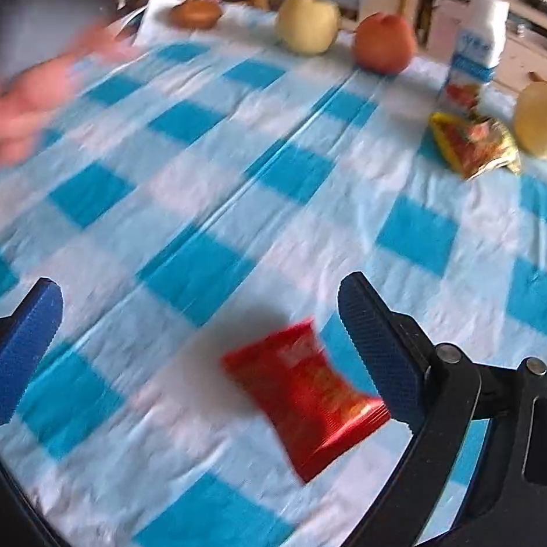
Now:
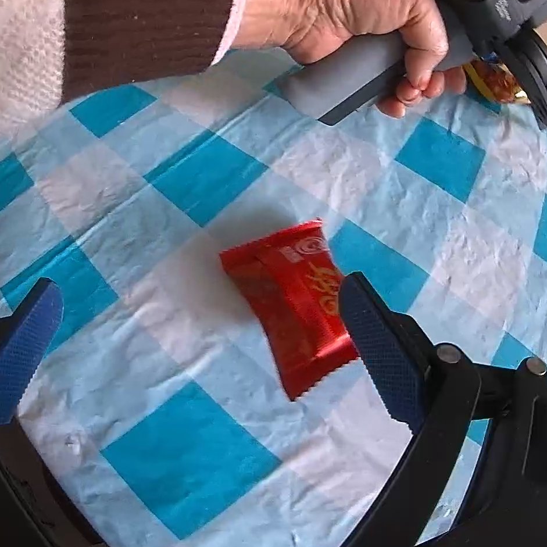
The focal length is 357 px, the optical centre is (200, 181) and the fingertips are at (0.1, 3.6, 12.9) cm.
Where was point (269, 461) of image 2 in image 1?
[286, 528]
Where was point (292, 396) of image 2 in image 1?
[304, 480]
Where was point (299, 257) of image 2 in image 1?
[297, 359]
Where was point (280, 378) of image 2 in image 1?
[290, 464]
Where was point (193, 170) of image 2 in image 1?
[183, 268]
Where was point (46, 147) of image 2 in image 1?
[27, 239]
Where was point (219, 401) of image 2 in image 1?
[235, 485]
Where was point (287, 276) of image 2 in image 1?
[288, 376]
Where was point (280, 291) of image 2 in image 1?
[282, 389]
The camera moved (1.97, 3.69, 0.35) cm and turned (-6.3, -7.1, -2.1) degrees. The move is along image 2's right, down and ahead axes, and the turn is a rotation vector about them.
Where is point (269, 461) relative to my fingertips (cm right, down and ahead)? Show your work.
Same point in image 1: (286, 528)
Lens distortion: too large to triangulate
Depth ≈ 11.1 cm
Right of the camera ≈ 2.8 cm
Down from the camera ≈ 11.5 cm
Offset = (right, down, depth) − fingertips = (2.8, 11.5, 11.1) − (0.1, 3.6, 12.9) = (2.7, 7.9, -1.8) cm
Between the fingers? no
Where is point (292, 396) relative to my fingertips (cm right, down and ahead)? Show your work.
Same point in image 1: (304, 480)
Lens distortion: too large to triangulate
Depth ≈ 11.0 cm
Right of the camera ≈ 3.4 cm
Down from the camera ≈ 7.8 cm
Offset = (right, down, depth) − fingertips = (3.4, 7.8, 11.0) − (0.1, 3.6, 12.9) = (3.3, 4.2, -1.9) cm
Between the fingers? no
